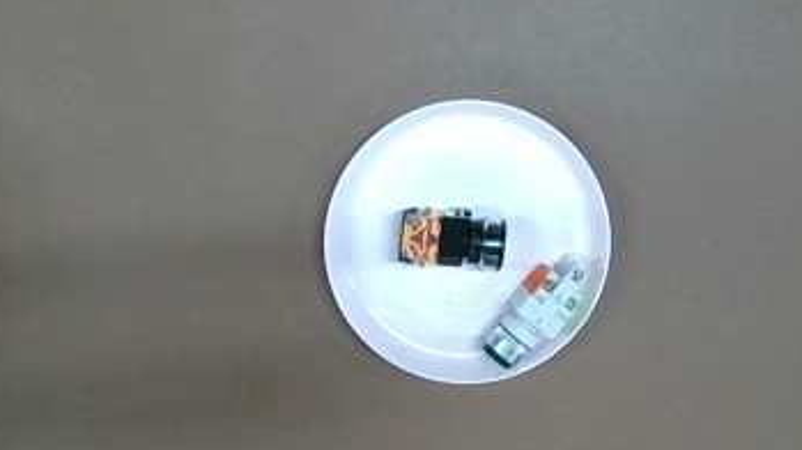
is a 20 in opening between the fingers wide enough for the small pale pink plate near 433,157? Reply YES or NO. YES
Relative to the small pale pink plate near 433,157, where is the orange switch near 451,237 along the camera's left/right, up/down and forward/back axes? Right 0.4 in, down 2.1 in, back 0.7 in
